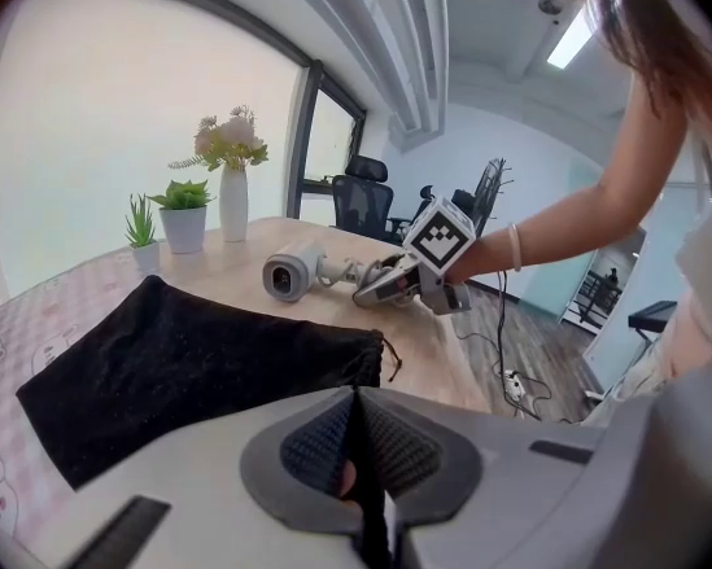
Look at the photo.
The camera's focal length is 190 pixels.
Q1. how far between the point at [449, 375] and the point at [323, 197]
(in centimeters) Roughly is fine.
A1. Estimated: 184 centimeters.

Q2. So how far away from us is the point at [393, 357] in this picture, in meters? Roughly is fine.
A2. 0.23 meters, roughly.

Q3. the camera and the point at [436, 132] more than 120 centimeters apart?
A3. Yes

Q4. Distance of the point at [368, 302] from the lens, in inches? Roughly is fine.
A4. Its depth is about 12 inches.

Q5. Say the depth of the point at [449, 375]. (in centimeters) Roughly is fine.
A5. 22 centimeters.

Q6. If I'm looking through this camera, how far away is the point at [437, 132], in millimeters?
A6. It's roughly 2260 millimeters from the lens.

